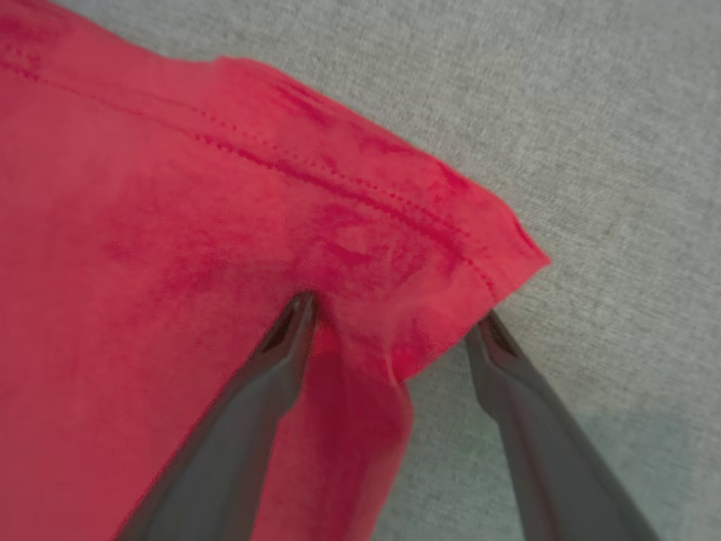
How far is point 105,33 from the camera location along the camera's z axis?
0.090 metres

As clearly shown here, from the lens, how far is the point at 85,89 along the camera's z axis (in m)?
0.092

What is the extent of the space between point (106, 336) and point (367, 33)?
101 millimetres

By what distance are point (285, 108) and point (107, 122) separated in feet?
0.148

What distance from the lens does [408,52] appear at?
8.5cm

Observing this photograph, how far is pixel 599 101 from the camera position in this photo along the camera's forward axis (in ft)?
0.273

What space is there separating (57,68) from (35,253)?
0.048 metres

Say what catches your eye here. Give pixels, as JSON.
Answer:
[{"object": "garment", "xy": [420, 249]}]

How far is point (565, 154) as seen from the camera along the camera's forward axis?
0.276 ft

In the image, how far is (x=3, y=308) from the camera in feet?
0.314

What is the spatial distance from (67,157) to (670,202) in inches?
5.91

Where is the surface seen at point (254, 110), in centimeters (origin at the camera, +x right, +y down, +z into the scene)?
(-2.6, -3.9, 8.9)

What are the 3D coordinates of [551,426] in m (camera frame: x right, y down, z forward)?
(0.035, 0.028, 0.065)

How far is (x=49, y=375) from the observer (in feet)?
0.322

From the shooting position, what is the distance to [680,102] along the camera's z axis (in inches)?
3.30
